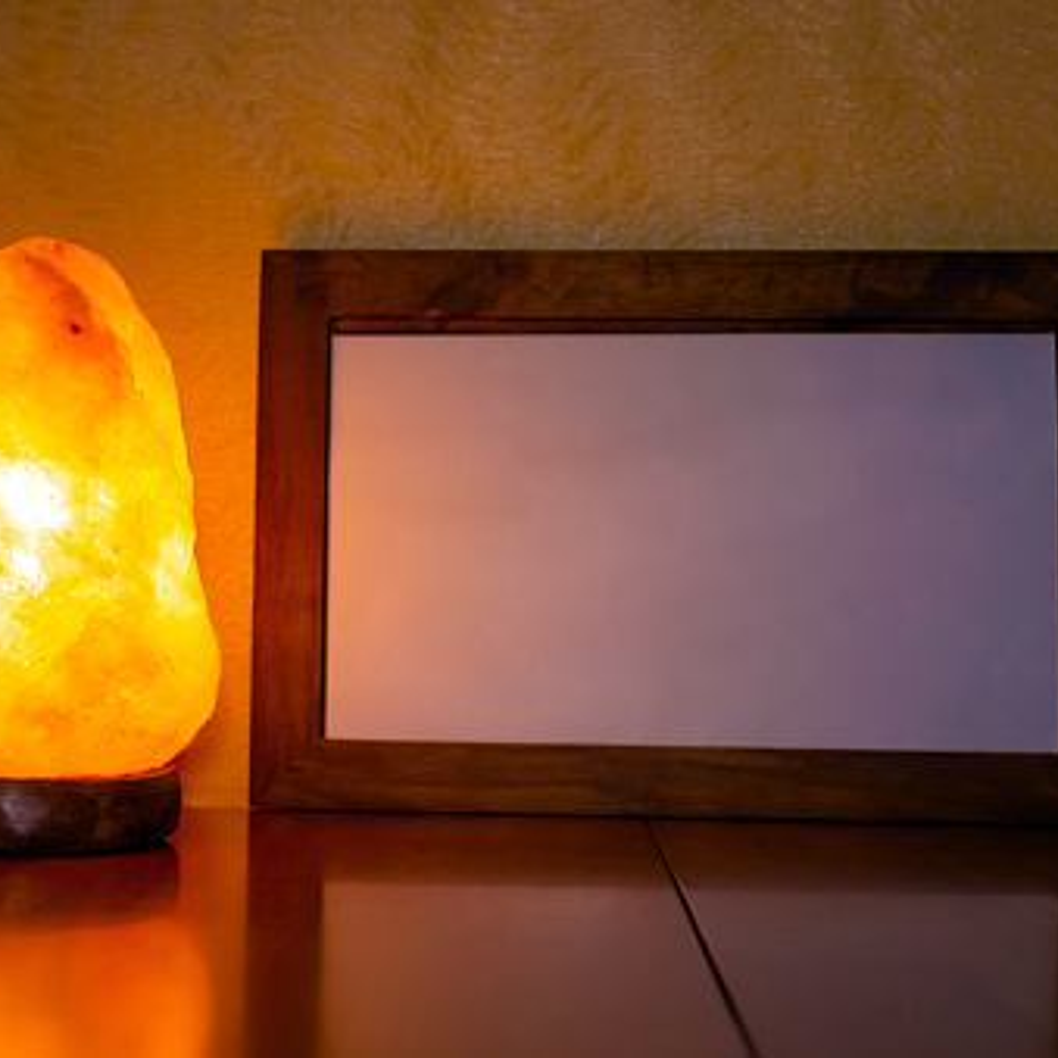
Between the salt lamp at x=29, y=569 and the wooden photo frame at x=678, y=313, the one more in the foreground is the salt lamp.
